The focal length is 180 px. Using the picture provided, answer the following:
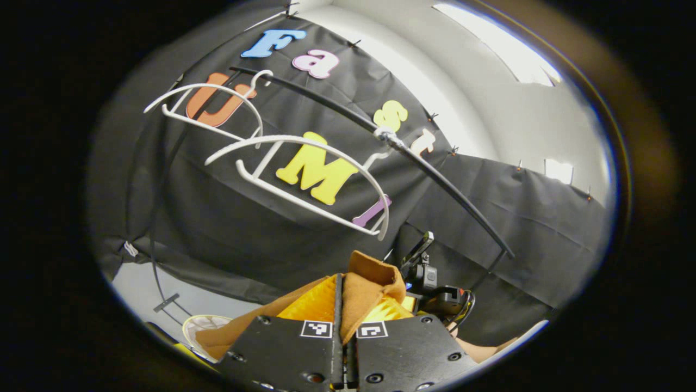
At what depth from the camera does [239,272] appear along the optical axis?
2.603ft

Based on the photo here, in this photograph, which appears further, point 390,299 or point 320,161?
point 320,161

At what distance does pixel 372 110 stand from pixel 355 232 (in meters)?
0.75

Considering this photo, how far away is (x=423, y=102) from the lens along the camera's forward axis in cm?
86.3

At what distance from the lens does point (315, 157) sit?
722 mm

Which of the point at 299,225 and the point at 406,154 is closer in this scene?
the point at 406,154

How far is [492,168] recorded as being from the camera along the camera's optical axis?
2.234 ft

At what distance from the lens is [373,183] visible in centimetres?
28.6

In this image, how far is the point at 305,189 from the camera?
2.493ft

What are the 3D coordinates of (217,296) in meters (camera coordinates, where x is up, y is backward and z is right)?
(-0.735, -0.732, -0.862)

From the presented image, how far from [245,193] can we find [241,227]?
19.6 centimetres

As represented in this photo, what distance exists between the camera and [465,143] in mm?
982

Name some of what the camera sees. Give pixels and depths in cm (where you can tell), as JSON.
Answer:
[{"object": "black rail", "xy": [435, 174], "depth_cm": 23.7}, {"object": "bare white hangers", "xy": [304, 179]}]

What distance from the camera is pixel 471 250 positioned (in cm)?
63.4

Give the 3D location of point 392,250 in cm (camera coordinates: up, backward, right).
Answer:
(-38.9, -110.7, 31.0)

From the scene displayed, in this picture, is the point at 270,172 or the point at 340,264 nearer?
the point at 270,172

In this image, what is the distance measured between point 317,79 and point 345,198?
2.275ft

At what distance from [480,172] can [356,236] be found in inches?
32.62
